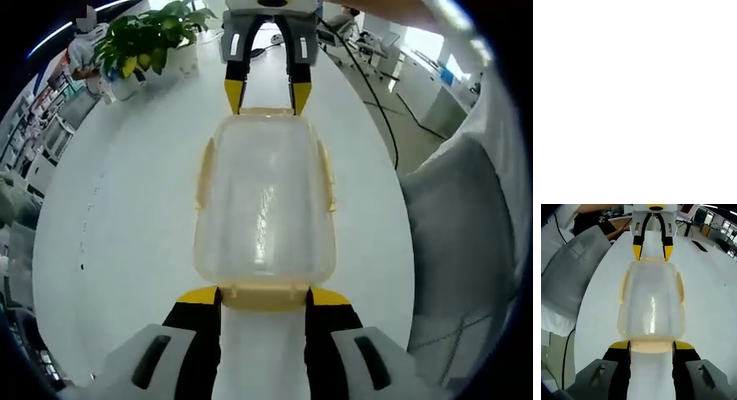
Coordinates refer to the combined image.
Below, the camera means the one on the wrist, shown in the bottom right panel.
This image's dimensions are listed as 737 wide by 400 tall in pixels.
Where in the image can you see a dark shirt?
(595,222)

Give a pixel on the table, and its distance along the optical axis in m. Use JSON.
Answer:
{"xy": [720, 310], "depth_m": 0.201}

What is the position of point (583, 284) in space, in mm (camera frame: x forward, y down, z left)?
(288, -68, 224)

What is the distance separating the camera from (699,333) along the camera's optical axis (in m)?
0.181

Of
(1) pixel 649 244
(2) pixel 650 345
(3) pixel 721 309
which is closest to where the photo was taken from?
(2) pixel 650 345

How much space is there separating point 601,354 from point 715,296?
411 millimetres

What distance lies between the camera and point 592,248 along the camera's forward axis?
306 mm

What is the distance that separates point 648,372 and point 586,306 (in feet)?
0.840

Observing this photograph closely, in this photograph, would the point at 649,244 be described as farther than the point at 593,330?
Yes

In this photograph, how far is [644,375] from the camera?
0.150 m

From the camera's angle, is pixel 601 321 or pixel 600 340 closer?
pixel 600 340

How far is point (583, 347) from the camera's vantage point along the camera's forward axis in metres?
0.185

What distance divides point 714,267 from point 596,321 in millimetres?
566

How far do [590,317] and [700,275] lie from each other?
0.419 m

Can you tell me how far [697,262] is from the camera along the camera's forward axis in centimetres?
30.7

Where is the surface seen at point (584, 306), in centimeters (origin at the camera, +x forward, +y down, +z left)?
(24.0, 1.4, 17.9)

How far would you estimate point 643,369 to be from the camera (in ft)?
0.519

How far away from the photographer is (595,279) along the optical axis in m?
0.285

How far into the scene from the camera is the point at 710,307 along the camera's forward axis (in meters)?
0.209
